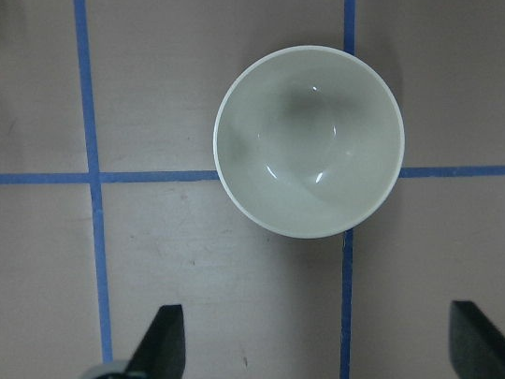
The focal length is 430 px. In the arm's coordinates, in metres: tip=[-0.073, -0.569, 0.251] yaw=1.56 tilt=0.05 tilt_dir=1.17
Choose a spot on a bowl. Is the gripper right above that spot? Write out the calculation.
Bowl: at (310, 131)
Spot straight below the gripper: (281, 180)
Offset right in the image ~ 0.029 m
Offset up in the image ~ 0.046 m
Image right, in the arm's axes = (cos(yaw), sin(yaw)) = (cos(1.56), sin(1.56)) = (0.011, 1.000)
Image up, in the arm's axes = (-sin(yaw), cos(yaw)) = (-1.000, 0.011)
Move = offset right * image right + offset up * image up = 0.029 * (0.011, 1.000) + 0.046 * (-1.000, 0.011) = (-0.046, 0.030) m
Goal = tip + move = (-0.073, -0.569) + (-0.046, 0.030) = (-0.119, -0.539) m
Distance to move = sqrt((-0.046)**2 + 0.030**2) = 0.055 m
Lined up (within 0.02 m)? 0.055 >= 0.02, so no
